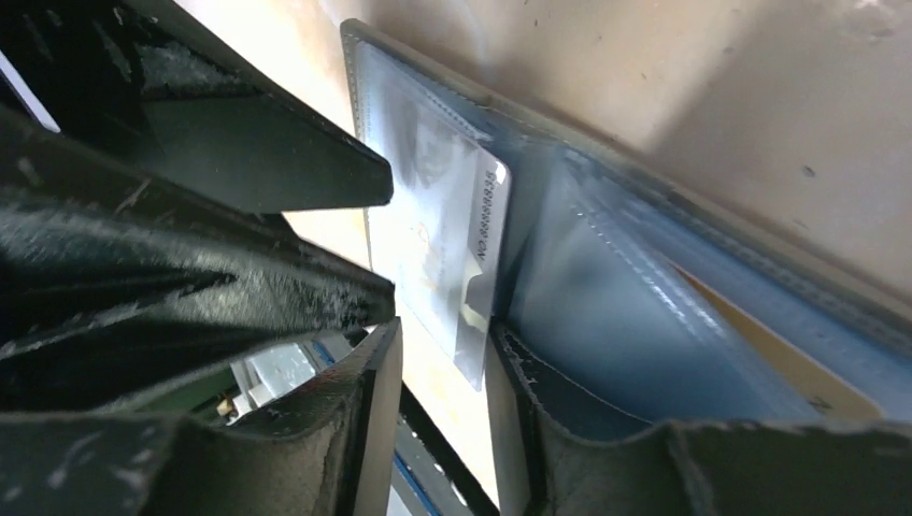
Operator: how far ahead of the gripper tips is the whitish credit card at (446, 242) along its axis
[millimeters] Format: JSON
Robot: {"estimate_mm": 7}
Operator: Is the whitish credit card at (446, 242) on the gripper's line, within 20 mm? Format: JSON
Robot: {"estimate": false}
